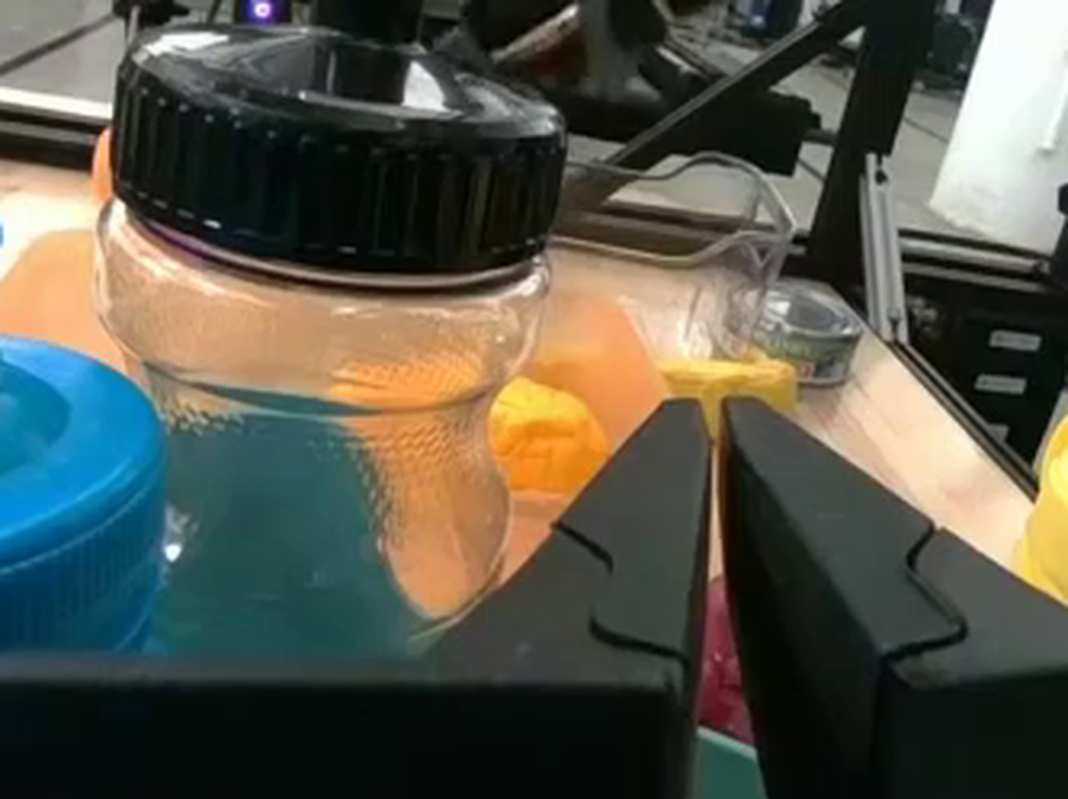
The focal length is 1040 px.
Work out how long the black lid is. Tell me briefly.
6.1 cm or so.
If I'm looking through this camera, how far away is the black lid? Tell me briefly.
Approximately 13.3 cm.
